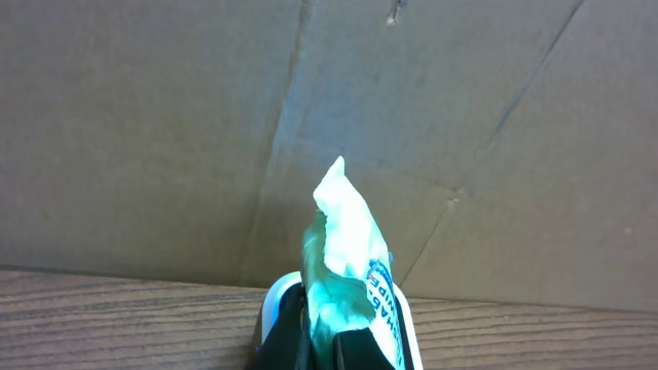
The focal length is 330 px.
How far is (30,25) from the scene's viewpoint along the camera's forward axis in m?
0.159

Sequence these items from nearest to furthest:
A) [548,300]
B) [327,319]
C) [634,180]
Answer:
1. [327,319]
2. [634,180]
3. [548,300]

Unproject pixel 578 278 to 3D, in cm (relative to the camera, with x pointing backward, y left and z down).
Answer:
(-34.1, -26.0, 9.7)

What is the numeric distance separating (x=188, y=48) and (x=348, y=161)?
11.5cm

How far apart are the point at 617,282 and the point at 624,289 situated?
0.071 feet

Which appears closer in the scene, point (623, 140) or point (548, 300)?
point (623, 140)

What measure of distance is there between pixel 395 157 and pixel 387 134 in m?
0.020

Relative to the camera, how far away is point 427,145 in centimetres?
22.5

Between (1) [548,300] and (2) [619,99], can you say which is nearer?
(2) [619,99]

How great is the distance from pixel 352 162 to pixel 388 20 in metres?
0.089

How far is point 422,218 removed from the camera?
0.267 metres

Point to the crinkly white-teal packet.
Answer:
(344, 247)

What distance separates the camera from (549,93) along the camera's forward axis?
0.700ft

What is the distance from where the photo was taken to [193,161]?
211mm

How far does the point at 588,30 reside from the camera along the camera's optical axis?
0.192 meters

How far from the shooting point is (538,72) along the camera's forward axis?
204mm

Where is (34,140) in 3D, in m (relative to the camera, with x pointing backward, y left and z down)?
(-0.194, 0.171, -0.025)

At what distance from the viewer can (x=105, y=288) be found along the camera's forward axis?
0.238 meters
